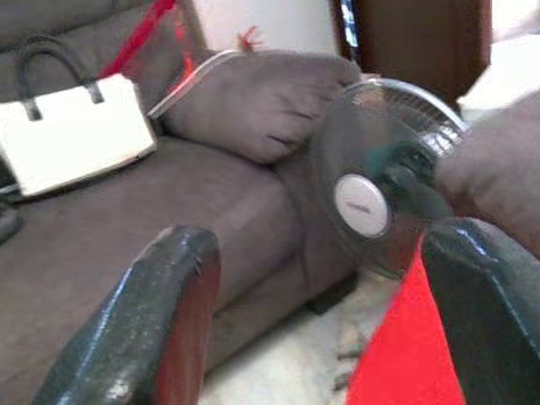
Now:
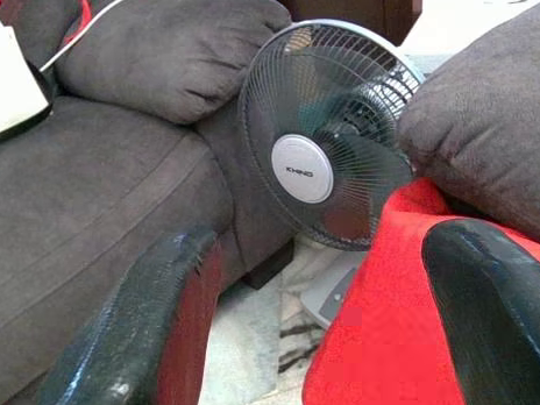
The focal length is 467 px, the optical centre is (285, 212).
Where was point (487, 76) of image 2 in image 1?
[508, 134]
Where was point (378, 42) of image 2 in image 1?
[429, 100]
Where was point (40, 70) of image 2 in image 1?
[148, 114]
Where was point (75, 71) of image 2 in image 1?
[176, 116]
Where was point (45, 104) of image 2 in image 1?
[151, 142]
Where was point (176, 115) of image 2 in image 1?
[257, 156]
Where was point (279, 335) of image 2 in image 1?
[337, 358]
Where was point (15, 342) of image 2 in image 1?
hidden
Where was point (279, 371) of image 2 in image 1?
[334, 390]
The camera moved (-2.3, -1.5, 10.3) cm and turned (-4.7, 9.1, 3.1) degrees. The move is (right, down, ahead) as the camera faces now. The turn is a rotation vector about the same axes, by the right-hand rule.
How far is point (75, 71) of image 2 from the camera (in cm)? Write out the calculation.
Same point in image 1: (176, 116)
Lens distortion: small
Without the rotation = (176, 116) rotated by (4.7, -9.1, -3.1) degrees = (84, 78)
Parallax in x = 84 − 75 = 9 px, too small to triangulate
Depth ≈ 92.9 cm
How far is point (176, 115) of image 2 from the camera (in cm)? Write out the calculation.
Same point in image 1: (257, 156)
Lens distortion: small
Without the rotation = (257, 156) rotated by (4.7, -9.1, -3.1) degrees = (176, 119)
Parallax in y = 119 − 115 = 4 px, too small to triangulate
Depth ≈ 72.4 cm
